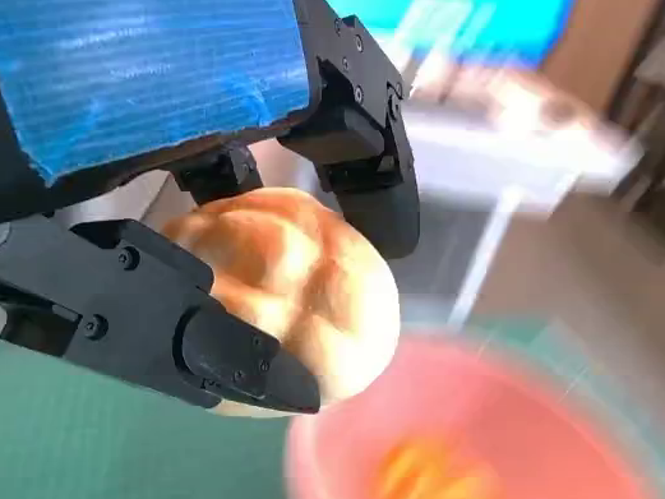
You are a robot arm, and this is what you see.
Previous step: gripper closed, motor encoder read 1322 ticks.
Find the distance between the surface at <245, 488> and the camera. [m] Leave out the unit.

0.315

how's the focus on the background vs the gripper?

The gripper is fairly sharp, but the background is heavily blurred.

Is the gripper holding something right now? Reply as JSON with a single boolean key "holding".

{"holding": true}

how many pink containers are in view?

just one

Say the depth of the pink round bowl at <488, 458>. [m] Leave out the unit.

0.304

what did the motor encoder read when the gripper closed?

The encoder read 1322 ticks.

